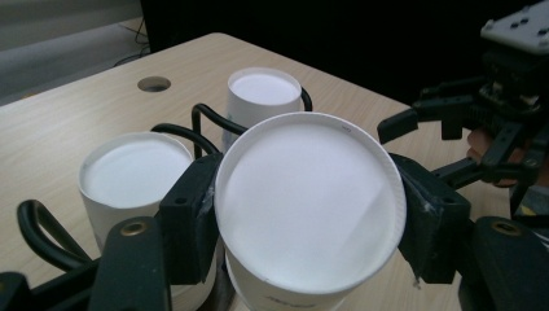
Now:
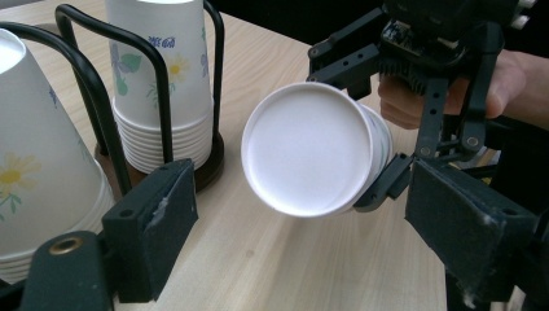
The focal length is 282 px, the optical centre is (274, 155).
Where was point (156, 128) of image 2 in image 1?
hidden
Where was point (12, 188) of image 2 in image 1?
hidden
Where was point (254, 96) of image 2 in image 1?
hidden
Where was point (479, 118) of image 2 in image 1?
moved
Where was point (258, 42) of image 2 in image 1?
[323, 90]
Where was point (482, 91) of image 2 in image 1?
moved
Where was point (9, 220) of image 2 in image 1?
hidden
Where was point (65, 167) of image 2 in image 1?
hidden
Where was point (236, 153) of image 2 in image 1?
hidden
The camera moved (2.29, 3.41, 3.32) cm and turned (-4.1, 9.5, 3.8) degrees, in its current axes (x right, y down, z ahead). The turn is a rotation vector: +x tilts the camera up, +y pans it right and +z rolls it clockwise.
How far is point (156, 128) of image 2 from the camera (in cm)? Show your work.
In image 1: hidden, so can't triangulate
Depth ≈ 19.0 cm
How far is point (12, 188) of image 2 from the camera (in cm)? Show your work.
In image 1: hidden, so can't triangulate
Depth ≈ 10.9 cm
